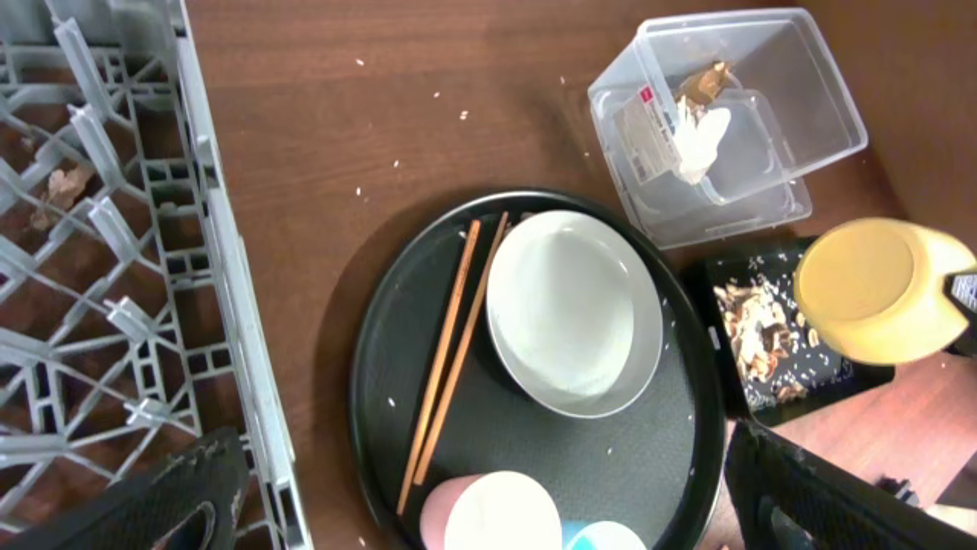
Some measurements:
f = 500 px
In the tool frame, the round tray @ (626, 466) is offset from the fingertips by 122 millimetres to the right, 275 millimetres down and 251 millimetres forward.
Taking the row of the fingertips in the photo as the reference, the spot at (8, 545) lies below it.
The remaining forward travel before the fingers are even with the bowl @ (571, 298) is 337 millimetres.
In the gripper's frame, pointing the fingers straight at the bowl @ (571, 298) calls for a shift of 76 millimetres to the right and 151 millimetres down.
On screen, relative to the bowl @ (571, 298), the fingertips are lower.
